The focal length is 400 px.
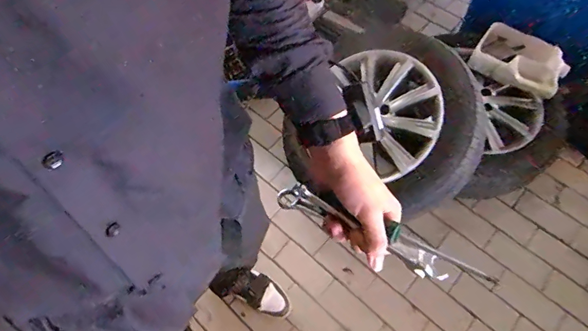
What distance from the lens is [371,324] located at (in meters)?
1.379

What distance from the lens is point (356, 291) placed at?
141.8cm

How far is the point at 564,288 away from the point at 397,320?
57.7 cm

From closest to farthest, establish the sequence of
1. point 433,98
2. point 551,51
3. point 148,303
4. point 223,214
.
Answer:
point 148,303 → point 223,214 → point 433,98 → point 551,51

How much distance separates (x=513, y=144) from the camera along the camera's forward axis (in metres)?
1.445

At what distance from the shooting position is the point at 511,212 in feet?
5.110

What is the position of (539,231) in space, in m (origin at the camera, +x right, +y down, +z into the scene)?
(0.863, 0.228, 1.539)

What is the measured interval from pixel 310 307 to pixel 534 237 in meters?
0.839

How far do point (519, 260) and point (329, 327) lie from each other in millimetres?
699

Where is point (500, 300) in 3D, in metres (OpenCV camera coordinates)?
(0.673, 0.440, 1.436)

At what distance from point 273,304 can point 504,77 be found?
1.135 m

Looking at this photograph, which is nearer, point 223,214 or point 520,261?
point 223,214

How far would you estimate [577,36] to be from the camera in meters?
1.399

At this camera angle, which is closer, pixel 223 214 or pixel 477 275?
pixel 223 214

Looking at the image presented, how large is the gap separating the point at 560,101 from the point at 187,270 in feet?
4.861

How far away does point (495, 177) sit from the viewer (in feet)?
4.946

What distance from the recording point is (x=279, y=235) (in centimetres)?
147.2

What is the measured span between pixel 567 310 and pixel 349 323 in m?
0.704

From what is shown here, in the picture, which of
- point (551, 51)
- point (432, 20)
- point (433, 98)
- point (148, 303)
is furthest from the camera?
point (432, 20)

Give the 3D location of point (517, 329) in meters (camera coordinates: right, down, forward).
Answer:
(0.705, 0.519, 1.405)

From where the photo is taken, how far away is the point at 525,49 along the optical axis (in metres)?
1.490

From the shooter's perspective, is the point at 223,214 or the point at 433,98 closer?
the point at 223,214

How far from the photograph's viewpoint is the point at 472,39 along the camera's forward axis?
5.424 feet
